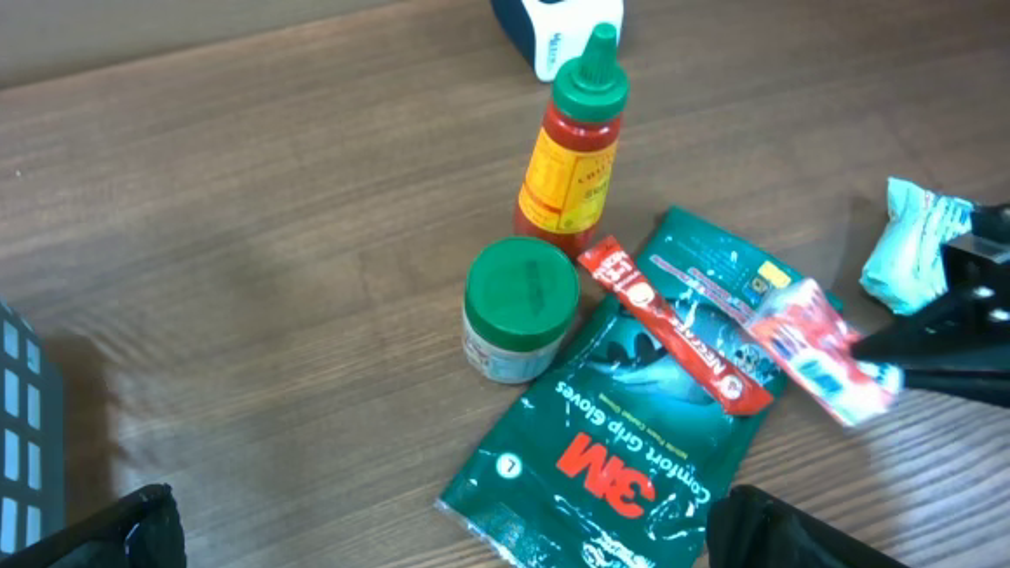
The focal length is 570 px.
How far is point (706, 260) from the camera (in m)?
0.418
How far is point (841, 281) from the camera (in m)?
0.425
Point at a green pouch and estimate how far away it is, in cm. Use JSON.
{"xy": [594, 478], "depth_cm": 34.4}
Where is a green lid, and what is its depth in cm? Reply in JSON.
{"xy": [519, 288], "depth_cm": 32.6}
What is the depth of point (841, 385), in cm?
31.2
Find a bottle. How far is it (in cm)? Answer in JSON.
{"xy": [559, 208], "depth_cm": 36.8}
